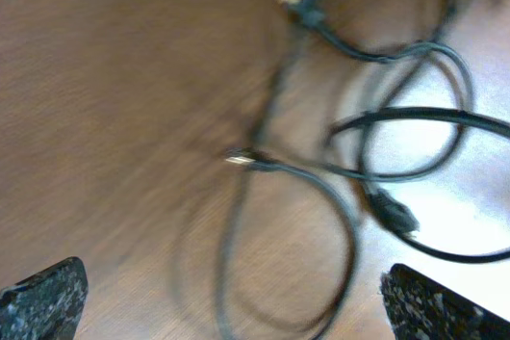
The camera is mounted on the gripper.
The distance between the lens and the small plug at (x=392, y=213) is 256 mm.
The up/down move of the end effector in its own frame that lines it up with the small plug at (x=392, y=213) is 74 mm down.
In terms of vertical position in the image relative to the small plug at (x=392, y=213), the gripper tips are further down.
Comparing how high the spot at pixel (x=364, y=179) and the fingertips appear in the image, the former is higher.
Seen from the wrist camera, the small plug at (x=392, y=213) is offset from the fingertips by 124 mm to the right.
